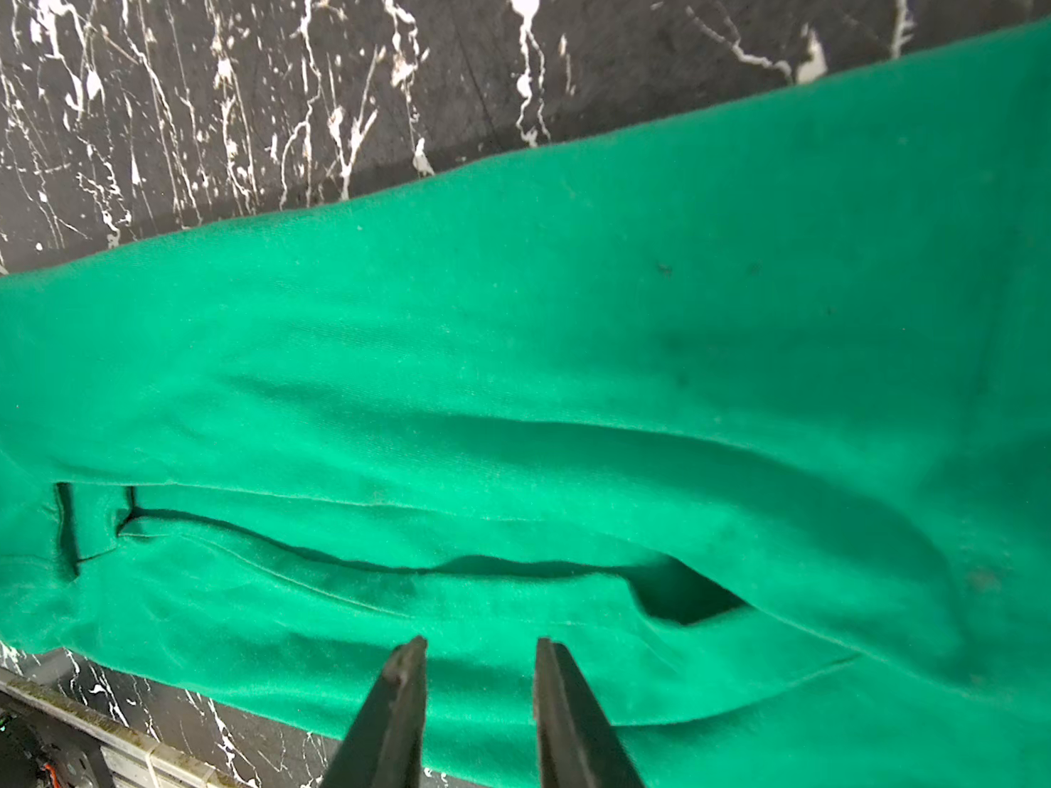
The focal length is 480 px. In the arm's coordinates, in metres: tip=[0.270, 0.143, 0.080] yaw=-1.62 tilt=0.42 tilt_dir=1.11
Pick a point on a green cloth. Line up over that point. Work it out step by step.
Green cloth: pixel (769, 346)
Going straight down, the gripper lands at: (559, 511)
Error right in the image ≈ 0.051 m
Error up in the image ≈ 0.052 m
Image right, in the arm's axes = (cos(yaw), sin(yaw)) = (cos(-1.62), sin(-1.62)) = (-0.049, -0.999)
Image up, in the arm's axes = (-sin(yaw), cos(yaw)) = (0.999, -0.049)
Move = error right * image right + error up * image up = 0.051 * (-0.049, -0.999) + 0.052 * (0.999, -0.049) = (0.049, -0.053) m
Target = tip + move = (0.270, 0.143) + (0.049, -0.053) = (0.319, 0.090) m
Length of the move = sqrt(0.049^2 + (-0.053)^2) = 0.072 m
Lined up before moving (within 0.02 m)? 0.072 >= 0.02, so no
